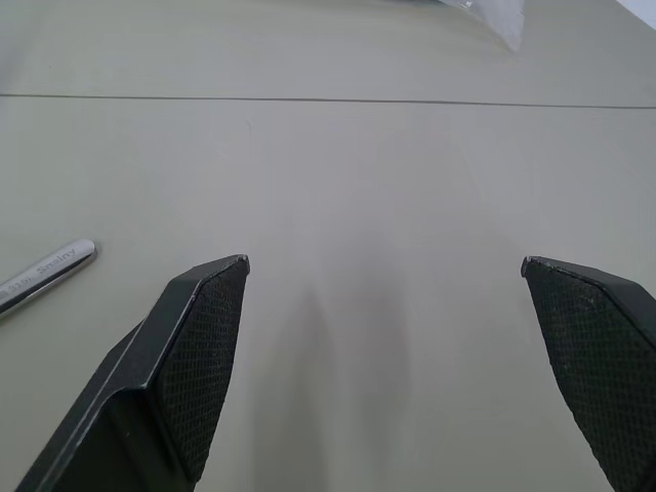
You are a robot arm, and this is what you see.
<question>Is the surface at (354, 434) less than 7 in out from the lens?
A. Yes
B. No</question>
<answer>A.</answer>
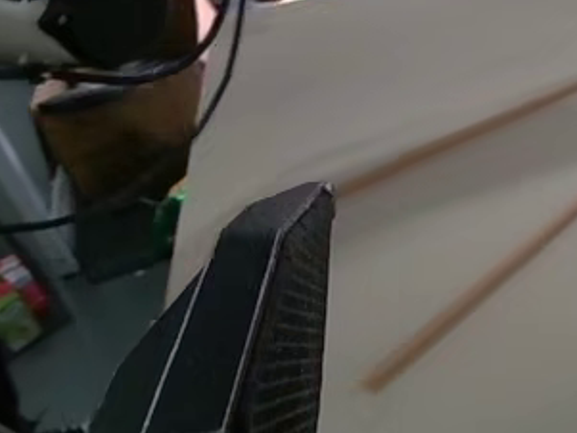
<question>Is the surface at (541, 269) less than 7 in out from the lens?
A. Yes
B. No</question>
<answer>B.</answer>
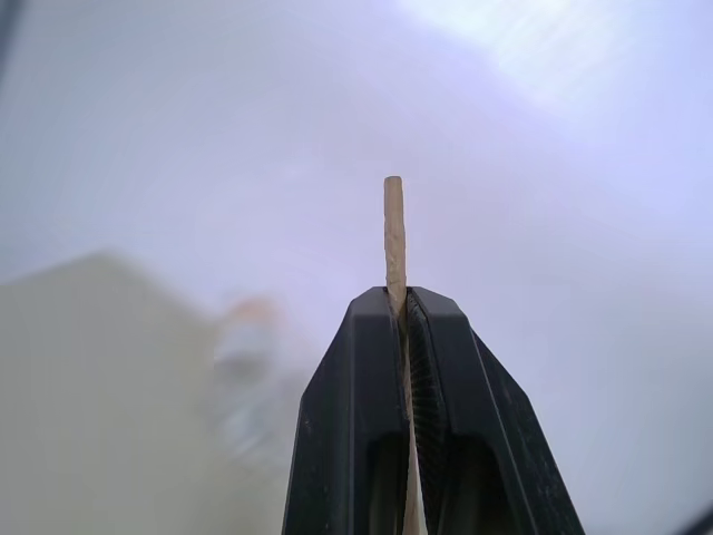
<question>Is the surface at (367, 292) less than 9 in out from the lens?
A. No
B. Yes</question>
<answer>B.</answer>
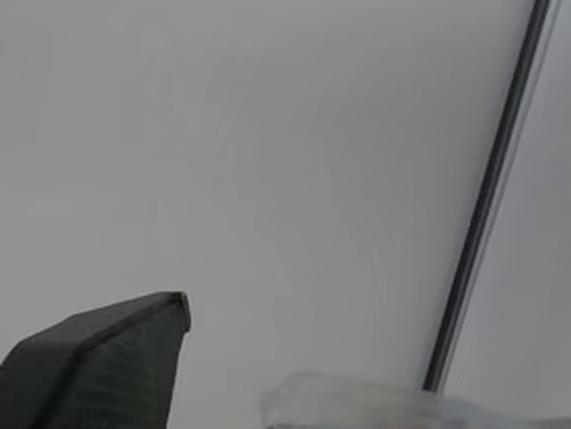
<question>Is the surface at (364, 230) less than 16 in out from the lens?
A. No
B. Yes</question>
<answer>A.</answer>
